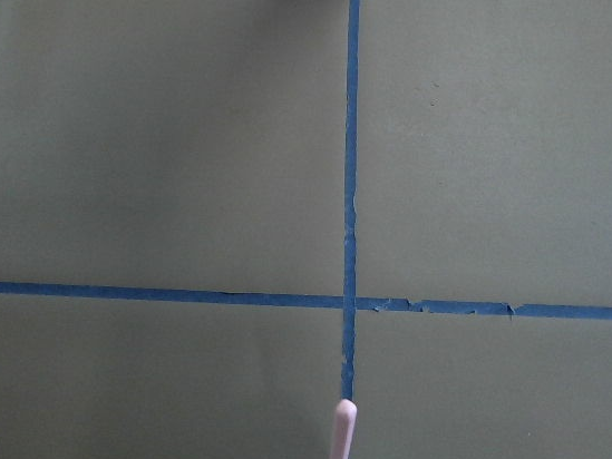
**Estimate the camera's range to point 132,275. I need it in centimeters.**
43.7 cm

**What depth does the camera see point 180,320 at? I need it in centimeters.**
42.2 cm

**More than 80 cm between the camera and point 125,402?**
no

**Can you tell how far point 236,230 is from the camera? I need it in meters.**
0.445 m

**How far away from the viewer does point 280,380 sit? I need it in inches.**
15.8 in

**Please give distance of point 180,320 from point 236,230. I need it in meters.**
0.088 m

